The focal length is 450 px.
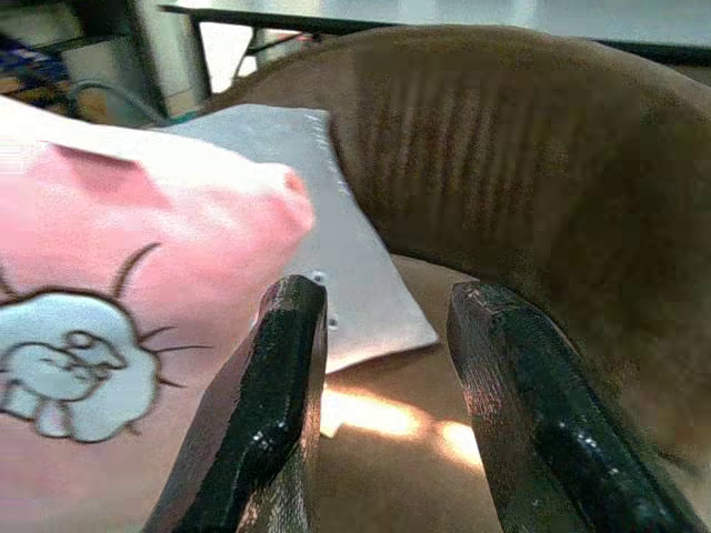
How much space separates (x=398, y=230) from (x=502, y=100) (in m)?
0.27

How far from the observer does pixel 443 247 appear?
77.9 centimetres

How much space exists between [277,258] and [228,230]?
3.4 centimetres

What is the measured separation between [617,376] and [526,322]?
56.8cm

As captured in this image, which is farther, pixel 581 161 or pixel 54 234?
pixel 581 161

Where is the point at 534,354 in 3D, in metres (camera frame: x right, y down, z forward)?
(0.027, 0.014, 0.067)

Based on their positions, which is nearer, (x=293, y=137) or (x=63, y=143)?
(x=63, y=143)

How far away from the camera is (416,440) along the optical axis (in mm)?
506

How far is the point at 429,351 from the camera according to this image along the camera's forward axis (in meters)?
0.61

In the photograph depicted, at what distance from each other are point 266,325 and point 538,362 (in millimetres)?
42

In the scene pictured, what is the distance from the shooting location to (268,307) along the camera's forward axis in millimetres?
79

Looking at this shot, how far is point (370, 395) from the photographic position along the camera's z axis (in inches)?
21.54

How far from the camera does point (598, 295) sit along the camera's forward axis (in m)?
0.58

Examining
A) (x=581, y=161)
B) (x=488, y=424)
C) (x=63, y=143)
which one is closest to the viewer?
(x=488, y=424)

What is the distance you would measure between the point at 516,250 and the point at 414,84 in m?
0.31

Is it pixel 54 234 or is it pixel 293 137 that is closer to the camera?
pixel 54 234

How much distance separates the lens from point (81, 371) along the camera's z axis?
0.22m

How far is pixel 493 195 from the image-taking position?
704 mm

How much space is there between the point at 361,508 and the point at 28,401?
13.68 inches

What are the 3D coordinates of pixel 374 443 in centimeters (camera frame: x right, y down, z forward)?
(2.3, 20.3, 50.4)

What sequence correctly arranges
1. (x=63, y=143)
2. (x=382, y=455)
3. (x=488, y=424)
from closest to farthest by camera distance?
(x=488, y=424) < (x=63, y=143) < (x=382, y=455)

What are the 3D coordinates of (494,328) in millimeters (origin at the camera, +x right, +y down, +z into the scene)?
(23, 11, 75)

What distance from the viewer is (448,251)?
78.0 cm
